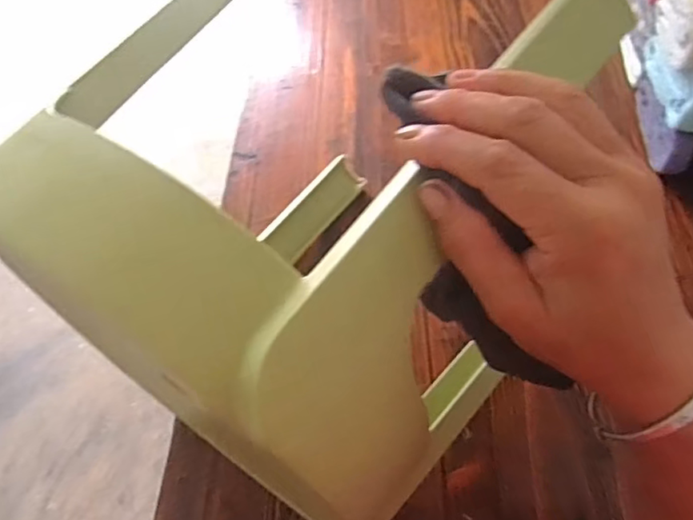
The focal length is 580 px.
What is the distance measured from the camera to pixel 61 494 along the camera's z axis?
114.6 cm

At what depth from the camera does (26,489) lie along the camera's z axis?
1.180 m

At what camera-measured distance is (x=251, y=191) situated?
0.584 meters

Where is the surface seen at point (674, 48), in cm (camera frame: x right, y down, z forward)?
(28.8, -18.4, 50.3)

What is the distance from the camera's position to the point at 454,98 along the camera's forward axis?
224 millimetres

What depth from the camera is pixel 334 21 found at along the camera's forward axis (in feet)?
2.433

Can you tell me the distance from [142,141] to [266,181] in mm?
206

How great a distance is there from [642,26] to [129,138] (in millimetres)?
577

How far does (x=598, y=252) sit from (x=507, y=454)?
27.1 centimetres

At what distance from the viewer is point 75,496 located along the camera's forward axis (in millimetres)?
1146

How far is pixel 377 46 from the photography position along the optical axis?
70.5 centimetres

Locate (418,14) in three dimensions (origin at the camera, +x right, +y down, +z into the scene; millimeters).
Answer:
(93, -304, 743)

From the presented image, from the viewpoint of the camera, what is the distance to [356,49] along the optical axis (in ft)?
2.310

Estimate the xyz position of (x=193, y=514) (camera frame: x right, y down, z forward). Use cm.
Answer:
(-10.5, 17.8, 40.6)

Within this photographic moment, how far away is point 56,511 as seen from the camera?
112.9 centimetres

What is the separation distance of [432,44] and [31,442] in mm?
1096

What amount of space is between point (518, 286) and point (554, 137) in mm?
54
